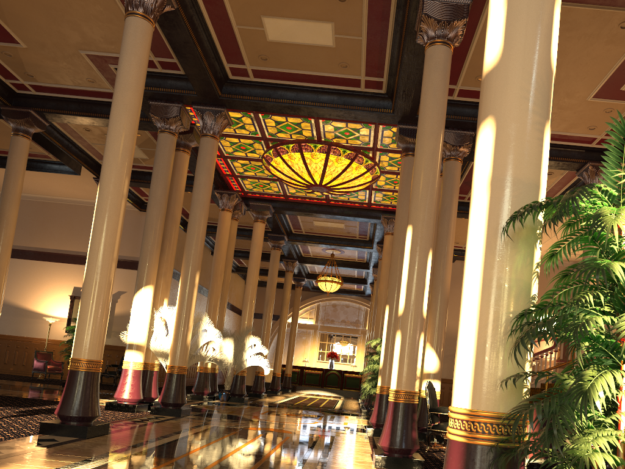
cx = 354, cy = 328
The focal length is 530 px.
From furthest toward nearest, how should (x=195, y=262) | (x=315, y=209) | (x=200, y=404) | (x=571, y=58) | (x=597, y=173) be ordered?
(x=315, y=209), (x=200, y=404), (x=597, y=173), (x=195, y=262), (x=571, y=58)

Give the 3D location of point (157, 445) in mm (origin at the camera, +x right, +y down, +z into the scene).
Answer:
(-2302, 1369, 6247)

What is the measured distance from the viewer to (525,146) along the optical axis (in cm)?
242

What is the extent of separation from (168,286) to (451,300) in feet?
41.1

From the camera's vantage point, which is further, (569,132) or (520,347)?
(569,132)

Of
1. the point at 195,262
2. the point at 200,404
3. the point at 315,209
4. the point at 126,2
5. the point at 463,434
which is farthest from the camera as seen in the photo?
the point at 315,209

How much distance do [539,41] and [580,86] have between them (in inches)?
296

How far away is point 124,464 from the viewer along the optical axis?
4.97 metres

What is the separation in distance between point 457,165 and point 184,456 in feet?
24.2

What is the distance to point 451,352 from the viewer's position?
2060 cm

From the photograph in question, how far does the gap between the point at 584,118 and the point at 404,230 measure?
3.88 m

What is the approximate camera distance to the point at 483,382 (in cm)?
234

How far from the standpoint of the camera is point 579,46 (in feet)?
25.8

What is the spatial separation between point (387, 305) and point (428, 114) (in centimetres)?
402

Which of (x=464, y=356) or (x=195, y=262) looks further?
(x=195, y=262)

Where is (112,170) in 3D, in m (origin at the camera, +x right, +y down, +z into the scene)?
(-3.04, -1.98, 6.62)

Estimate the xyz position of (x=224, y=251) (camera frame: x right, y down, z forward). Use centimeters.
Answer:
(-369, -219, 1495)

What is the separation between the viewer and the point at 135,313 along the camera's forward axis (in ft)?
32.5

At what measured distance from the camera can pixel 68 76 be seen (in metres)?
10.2

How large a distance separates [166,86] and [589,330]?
392 inches

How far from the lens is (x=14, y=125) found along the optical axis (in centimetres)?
1108

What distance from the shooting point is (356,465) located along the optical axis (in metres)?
6.24

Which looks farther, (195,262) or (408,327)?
(195,262)
